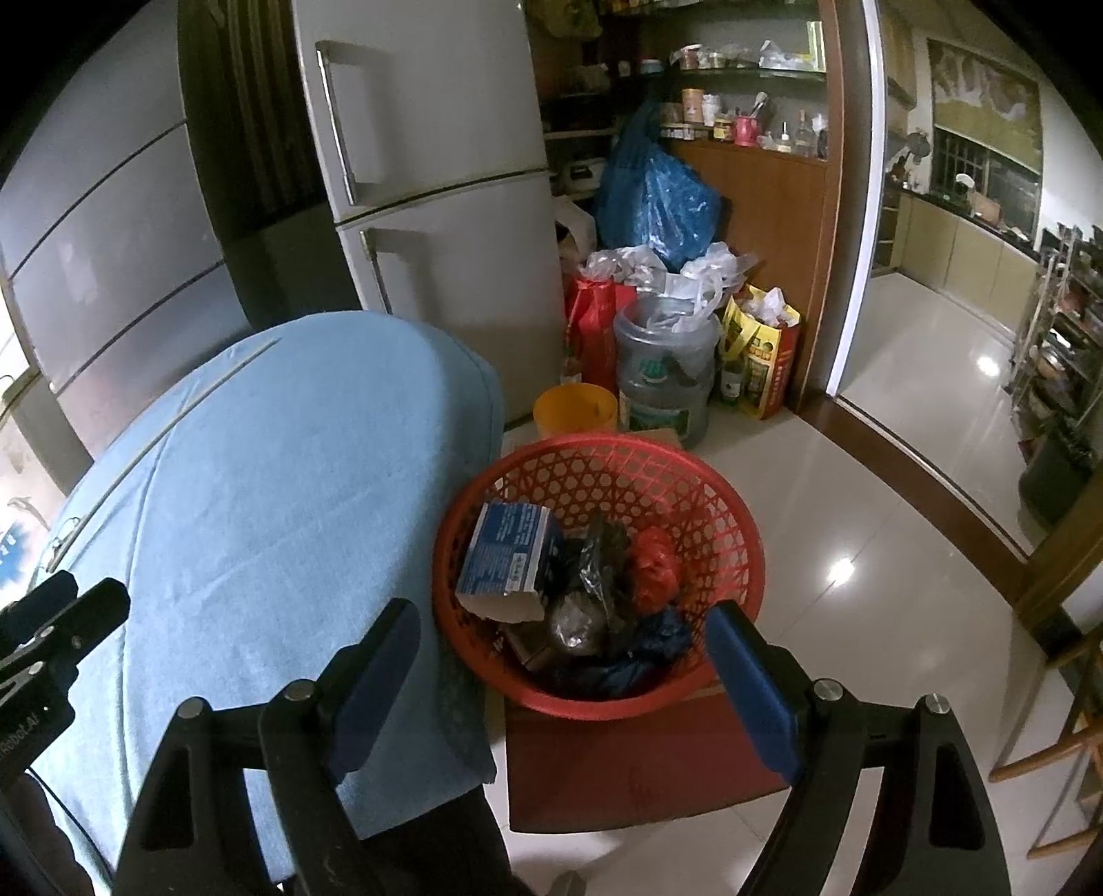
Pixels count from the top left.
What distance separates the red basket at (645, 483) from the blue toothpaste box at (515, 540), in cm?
roughly 13.7cm
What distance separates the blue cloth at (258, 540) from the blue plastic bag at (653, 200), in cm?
roughly 129.8cm
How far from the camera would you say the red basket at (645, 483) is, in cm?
Around 38.6cm.
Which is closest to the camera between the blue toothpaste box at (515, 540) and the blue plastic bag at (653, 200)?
the blue toothpaste box
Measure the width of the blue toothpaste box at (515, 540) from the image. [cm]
Maybe 6.0cm.
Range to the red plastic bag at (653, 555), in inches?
Close to 12.7in.
